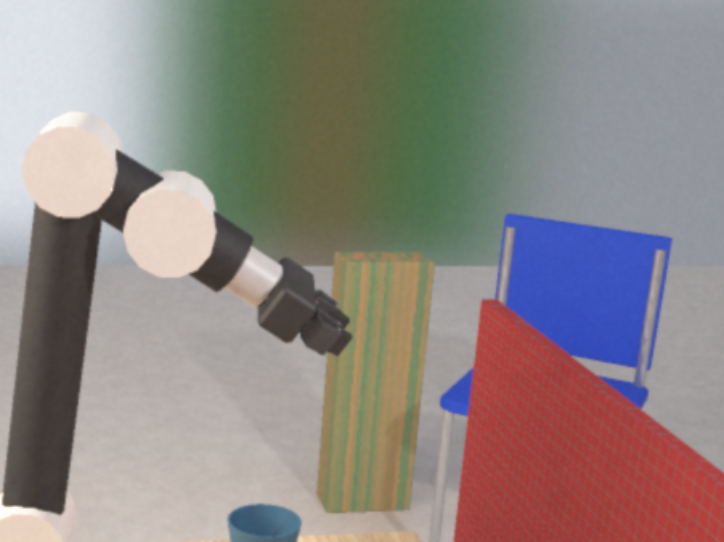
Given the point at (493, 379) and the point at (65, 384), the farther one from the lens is the point at (493, 379).
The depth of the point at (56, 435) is 114.4 centimeters.
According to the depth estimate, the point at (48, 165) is 105.9 centimeters from the camera.
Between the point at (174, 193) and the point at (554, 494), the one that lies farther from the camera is the point at (554, 494).
